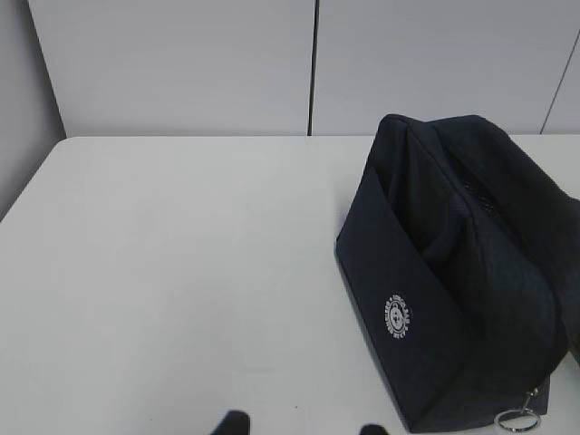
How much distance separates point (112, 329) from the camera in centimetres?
45.9

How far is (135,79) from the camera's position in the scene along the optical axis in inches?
27.40

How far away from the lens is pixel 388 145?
43.5cm

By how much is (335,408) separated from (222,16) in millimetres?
529

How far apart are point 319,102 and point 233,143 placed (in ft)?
0.52

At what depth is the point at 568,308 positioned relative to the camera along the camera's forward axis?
30.4 centimetres

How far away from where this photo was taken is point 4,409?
1.295 feet

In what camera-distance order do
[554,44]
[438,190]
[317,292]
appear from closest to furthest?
[438,190] < [317,292] < [554,44]

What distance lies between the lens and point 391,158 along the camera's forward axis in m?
0.43

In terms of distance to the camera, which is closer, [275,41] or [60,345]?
[60,345]

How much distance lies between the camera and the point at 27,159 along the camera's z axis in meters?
0.68

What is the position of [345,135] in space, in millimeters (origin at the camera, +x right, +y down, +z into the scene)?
(96, -116, 766)

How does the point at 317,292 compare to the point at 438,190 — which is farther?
the point at 317,292

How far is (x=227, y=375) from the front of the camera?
1.392ft

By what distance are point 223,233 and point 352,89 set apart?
0.33 metres

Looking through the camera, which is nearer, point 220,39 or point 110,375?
point 110,375

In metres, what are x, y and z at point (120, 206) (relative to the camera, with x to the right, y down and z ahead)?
(-0.229, 0.005, 0.603)

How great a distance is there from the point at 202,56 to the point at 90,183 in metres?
0.25

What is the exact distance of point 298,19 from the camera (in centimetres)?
65.0

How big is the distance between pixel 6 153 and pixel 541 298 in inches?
26.42

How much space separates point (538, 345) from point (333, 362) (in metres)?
0.19

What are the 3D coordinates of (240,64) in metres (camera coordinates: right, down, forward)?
(-0.076, -0.213, 0.689)

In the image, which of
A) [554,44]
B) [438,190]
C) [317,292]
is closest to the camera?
[438,190]
